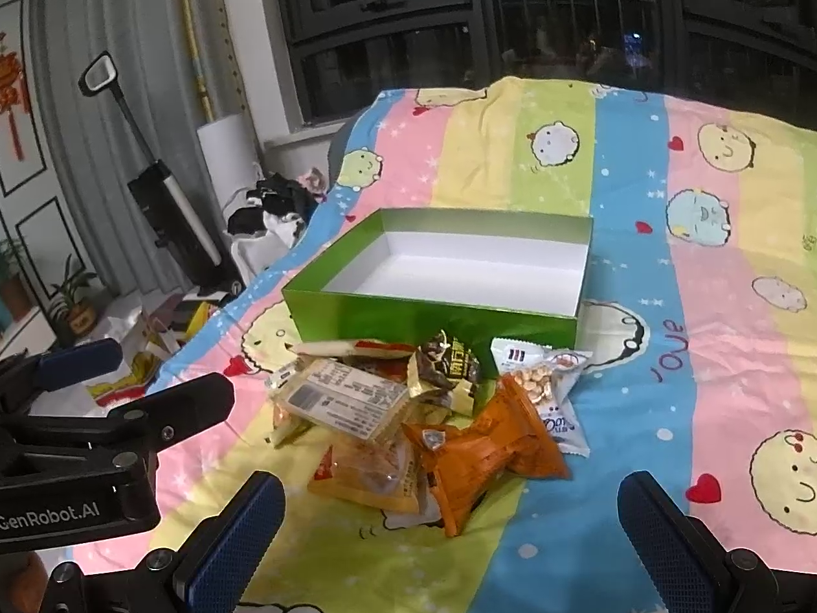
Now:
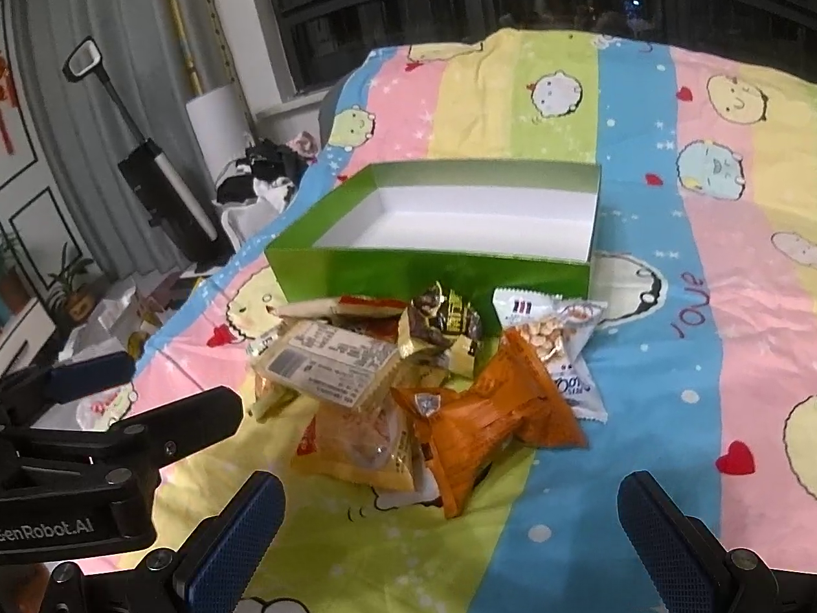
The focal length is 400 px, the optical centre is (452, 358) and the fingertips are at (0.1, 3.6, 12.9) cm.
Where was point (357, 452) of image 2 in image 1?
[370, 479]
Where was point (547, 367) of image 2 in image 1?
[537, 408]
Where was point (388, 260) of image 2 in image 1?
[396, 307]
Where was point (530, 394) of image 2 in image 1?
[522, 432]
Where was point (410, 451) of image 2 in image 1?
[416, 479]
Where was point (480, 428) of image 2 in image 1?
[479, 460]
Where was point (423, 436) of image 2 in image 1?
[429, 466]
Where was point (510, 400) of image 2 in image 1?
[505, 437]
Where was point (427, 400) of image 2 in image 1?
[433, 435]
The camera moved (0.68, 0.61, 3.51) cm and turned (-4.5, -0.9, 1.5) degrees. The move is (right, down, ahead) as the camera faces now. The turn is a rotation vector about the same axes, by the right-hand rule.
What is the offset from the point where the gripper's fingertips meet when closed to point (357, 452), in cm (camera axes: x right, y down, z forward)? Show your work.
Match in image 1: (370, 479)
Lens distortion: small
With the camera's turn undone = (370, 479) rotated by (4.5, 0.9, -1.5) degrees = (381, 447)
Shift in x = 381 - 357 = 24 px
Pixels from centre = 381 - 452 = -71 px
Depth = (focal length × move right - pixels from centre × move ahead) / shift = (400 × 0.68 - (-71) × 3.51) / 24 = (272 - (-249.21)) / 24 = 521.21 / 24 = 21.7 cm
Right of the camera ≈ -5.3 cm
Down from the camera ≈ 5.3 cm
Offset = (right, down, depth) - fingertips = (-5.3, 5.3, 21.7) - (0.1, 3.6, 12.9) = (-5.4, 1.7, 8.8) cm
Is that point where the fingertips would close? no
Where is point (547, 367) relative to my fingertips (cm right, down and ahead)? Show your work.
Match in image 1: (537, 408)
Lens distortion: small
With the camera's turn undone = (537, 408) rotated by (4.5, 0.9, -1.5) degrees = (544, 374)
Shift in y = 374 - 367 = 7 px, too small to triangulate
Depth by eye ≈ 22.4 cm
Right of the camera = (x - centre x) × depth / focal length = (547 - 452) × 22.4 / 400 = 5.3 cm
Down from the camera = (y - centre y) × depth / focal length = (367 - 358) × 22.4 / 400 = 0.5 cm
Offset = (right, down, depth) - fingertips = (5.3, 0.5, 22.4) - (0.1, 3.6, 12.9) = (5.2, -3.1, 9.5) cm
Is that point where the fingertips would close? no
